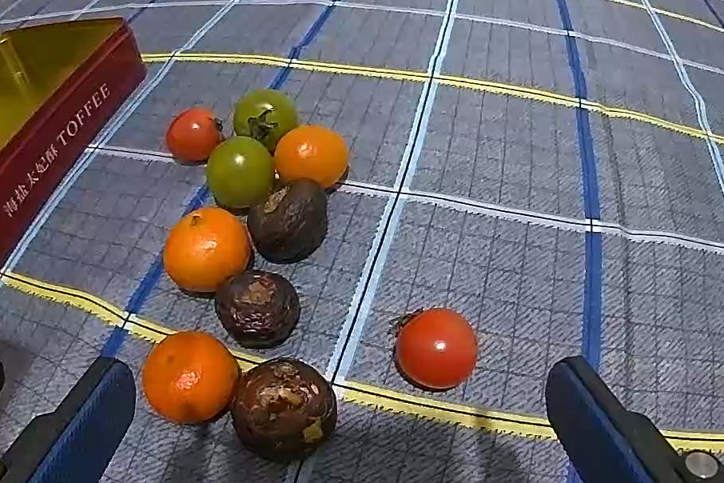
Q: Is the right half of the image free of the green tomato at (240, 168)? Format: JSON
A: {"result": "yes"}
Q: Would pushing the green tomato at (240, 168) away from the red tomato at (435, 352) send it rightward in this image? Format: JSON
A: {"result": "no"}
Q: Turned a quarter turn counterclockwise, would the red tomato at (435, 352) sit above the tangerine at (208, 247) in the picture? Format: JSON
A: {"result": "yes"}
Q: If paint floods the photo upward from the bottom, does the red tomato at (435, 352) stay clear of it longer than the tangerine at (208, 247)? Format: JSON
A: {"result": "no"}
